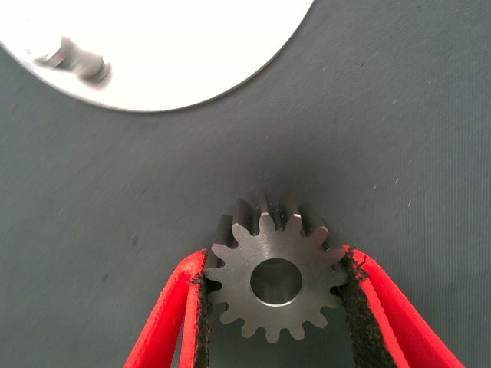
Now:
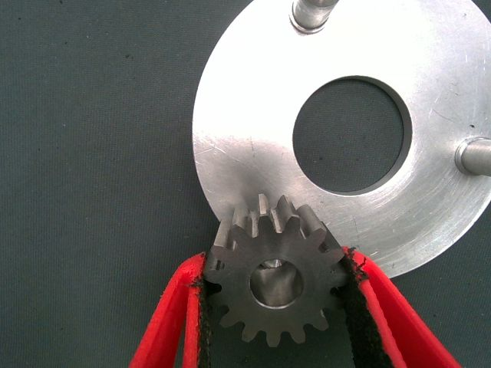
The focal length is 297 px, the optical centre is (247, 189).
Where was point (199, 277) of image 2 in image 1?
on the gripper
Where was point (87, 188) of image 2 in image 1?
out of view
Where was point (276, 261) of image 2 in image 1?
moved
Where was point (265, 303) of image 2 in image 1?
moved
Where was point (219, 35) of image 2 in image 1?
out of view
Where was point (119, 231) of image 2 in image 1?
out of view
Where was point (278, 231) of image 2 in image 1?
moved
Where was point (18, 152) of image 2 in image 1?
out of view
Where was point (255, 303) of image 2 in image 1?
moved
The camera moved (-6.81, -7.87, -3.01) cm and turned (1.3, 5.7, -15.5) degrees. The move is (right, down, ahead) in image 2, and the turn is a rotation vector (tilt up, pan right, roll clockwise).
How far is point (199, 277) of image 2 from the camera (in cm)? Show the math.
Same point in image 1: it moves with the camera, so can't triangulate
Depth ≈ 8.1 cm
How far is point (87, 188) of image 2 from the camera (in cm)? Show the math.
Same point in image 1: out of view, so can't triangulate
Depth ≈ 13.6 cm
